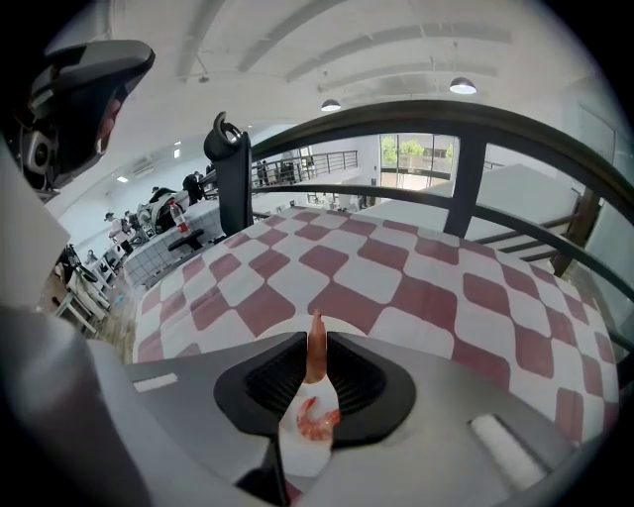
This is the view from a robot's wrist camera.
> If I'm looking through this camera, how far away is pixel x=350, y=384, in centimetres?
Estimated at 7.2 centimetres.
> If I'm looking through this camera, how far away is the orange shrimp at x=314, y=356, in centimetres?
Estimated at 9.7 centimetres.
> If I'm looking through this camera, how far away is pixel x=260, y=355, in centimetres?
Estimated at 6.7 centimetres.
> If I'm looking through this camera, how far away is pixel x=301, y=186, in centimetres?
Estimated at 57.7 centimetres.
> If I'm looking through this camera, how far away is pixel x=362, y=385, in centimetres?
Estimated at 6.3 centimetres.
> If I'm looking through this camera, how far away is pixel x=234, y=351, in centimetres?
Estimated at 6.7 centimetres.
